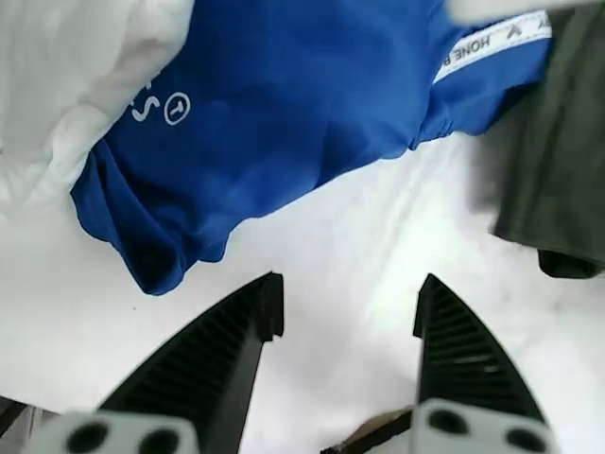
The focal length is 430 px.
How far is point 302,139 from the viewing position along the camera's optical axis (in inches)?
5.97

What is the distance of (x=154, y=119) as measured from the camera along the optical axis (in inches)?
6.35

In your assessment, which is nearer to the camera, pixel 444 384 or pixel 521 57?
pixel 444 384

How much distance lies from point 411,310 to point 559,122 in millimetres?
117

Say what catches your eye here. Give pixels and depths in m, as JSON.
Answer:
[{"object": "black shirt", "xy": [559, 170], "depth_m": 0.190}, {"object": "crumpled blue shirt", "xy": [284, 114], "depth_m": 0.151}]

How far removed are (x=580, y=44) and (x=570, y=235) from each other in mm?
80

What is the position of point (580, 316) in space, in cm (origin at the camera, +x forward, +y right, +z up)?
(23.5, 15.2, -4.9)

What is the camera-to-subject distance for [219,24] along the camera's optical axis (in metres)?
0.147

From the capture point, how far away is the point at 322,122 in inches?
5.80

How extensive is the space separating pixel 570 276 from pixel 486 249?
4.1 cm

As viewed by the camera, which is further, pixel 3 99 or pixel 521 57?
pixel 521 57

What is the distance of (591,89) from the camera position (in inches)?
6.93

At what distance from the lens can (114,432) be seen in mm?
71

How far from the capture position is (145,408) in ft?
0.265

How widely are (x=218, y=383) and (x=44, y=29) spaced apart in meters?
0.102

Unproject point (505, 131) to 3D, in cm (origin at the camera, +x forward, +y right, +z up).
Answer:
(19.9, 9.4, 4.4)

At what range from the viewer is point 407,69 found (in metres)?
0.138
